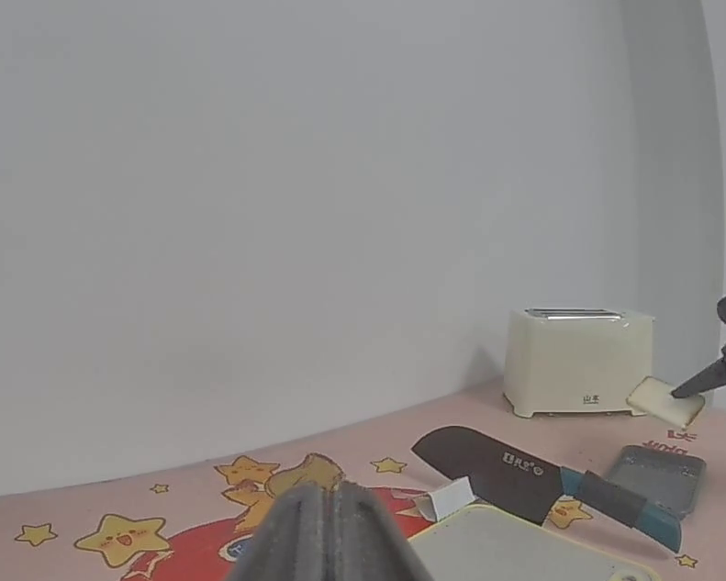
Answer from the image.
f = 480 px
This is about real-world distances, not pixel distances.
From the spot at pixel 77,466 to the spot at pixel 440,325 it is 23 inches.
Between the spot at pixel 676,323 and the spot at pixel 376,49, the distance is 54 inches.
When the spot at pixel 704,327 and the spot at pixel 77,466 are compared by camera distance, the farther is the spot at pixel 704,327.
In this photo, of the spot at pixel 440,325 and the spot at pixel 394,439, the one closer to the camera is the spot at pixel 394,439.
